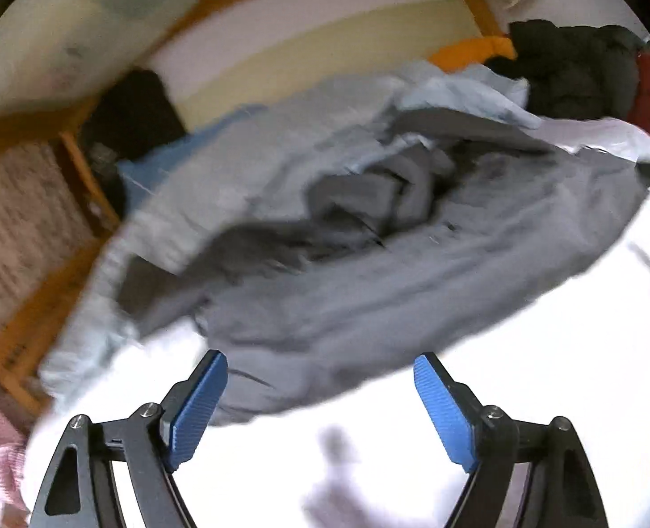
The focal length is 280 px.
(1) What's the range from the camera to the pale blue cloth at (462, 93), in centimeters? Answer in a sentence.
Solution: The z-distance from the camera to the pale blue cloth at (462, 93) is 53.7 cm.
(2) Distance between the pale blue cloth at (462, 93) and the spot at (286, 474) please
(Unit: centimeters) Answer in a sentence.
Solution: The 3D distance between the pale blue cloth at (462, 93) and the spot at (286, 474) comes to 79.9 cm.
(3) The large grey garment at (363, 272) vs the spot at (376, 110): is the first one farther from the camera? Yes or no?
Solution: no
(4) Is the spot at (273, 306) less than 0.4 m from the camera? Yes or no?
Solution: yes
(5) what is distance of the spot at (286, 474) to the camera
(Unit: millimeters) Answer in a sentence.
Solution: In this image, the depth of the spot at (286, 474) is roughly 152 mm.
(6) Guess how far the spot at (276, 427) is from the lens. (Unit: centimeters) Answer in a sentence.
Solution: The spot at (276, 427) has a depth from the camera of 19.0 cm.
